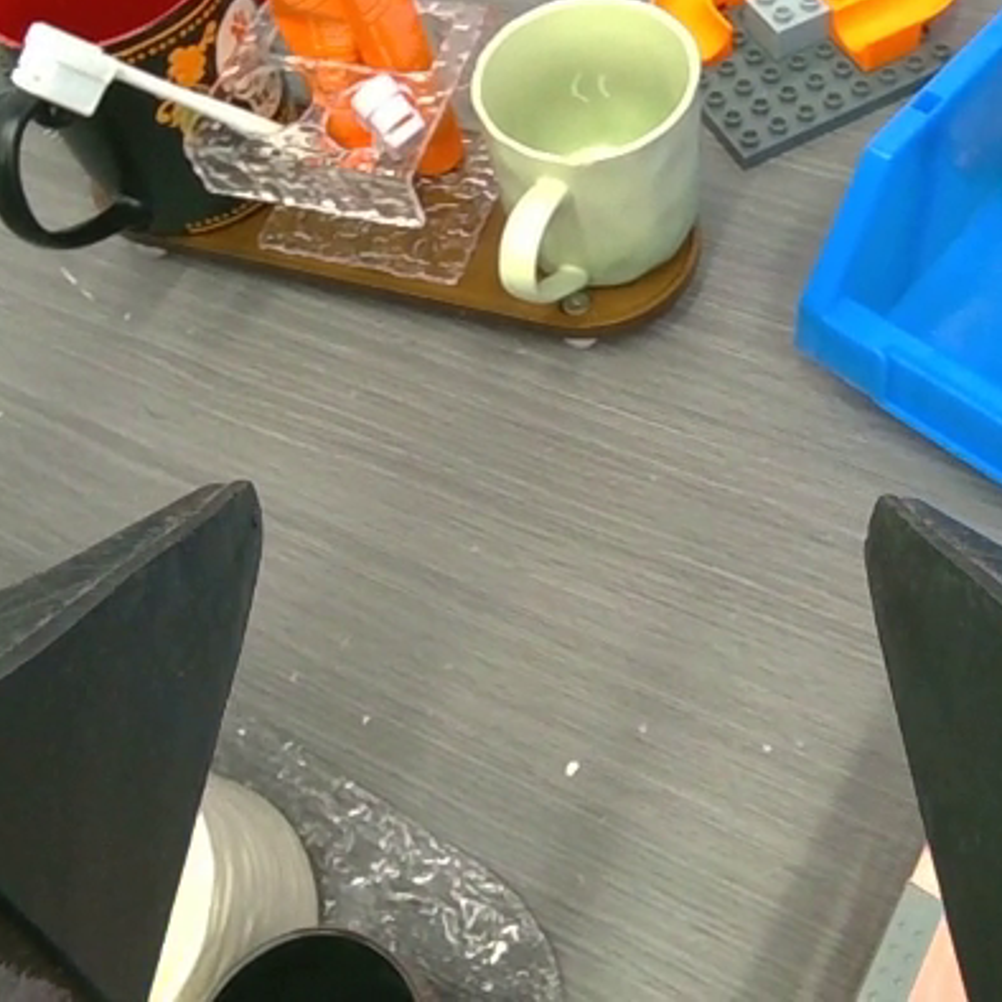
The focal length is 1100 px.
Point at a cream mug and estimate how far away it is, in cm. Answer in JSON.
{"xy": [588, 67], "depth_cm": 45.9}
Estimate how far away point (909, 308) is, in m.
0.479
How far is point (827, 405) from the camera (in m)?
0.462
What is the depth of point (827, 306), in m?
0.419
